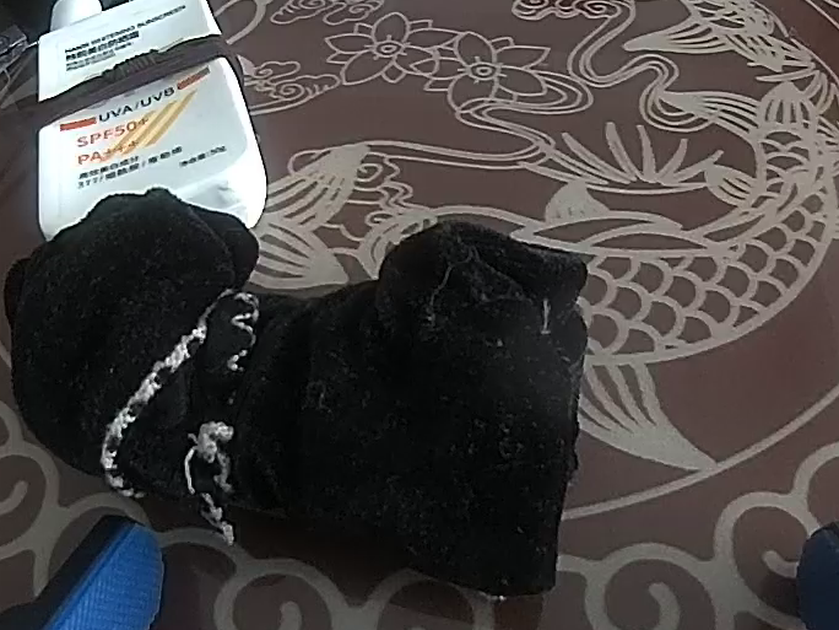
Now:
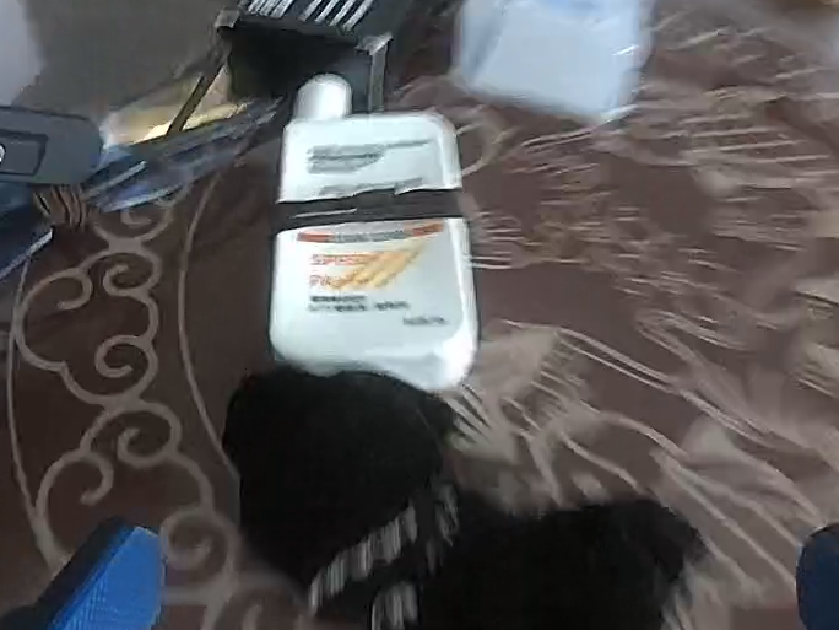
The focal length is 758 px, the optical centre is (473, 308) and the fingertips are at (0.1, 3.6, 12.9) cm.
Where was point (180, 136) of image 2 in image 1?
out of view
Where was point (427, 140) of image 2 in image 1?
[183, 5]
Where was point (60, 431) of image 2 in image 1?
out of view
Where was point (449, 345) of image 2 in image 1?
[234, 171]
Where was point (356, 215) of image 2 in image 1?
[118, 89]
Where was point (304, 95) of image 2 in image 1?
[56, 14]
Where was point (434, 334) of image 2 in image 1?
[216, 164]
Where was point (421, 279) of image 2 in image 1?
[195, 121]
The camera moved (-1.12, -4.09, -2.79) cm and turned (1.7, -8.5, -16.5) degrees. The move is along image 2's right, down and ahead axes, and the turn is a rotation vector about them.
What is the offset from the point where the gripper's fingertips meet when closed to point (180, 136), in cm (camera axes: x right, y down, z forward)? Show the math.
Match in image 1: out of view, so can't triangulate
Estimated depth ≈ 22.4 cm
Right of the camera ≈ -9.3 cm
Down from the camera ≈ -5.5 cm
From the fingertips = (right, down, depth) − fingertips = (-9.3, -5.5, 22.4) − (0.1, 3.6, 12.9) = (-9.4, -9.1, 9.5) cm
If I closed now, would that point be between the fingertips? no
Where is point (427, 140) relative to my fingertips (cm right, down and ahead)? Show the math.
Match in image 1: (183, 5)
Lens distortion: too large to triangulate
Estimated depth ≈ 21.8 cm
Right of the camera = (x − centre x) × depth ÷ focal length = (427 − 473) × 21.8 ÷ 758 = -1.3 cm
Down from the camera = (y − centre y) × depth ÷ focal length = (140 − 308) × 21.8 ÷ 758 = -4.8 cm
From the fingertips = (right, down, depth) − fingertips = (-1.3, -4.8, 21.8) − (0.1, 3.6, 12.9) = (-1.4, -8.4, 8.9) cm
If I closed now, would that point be between the fingertips? no
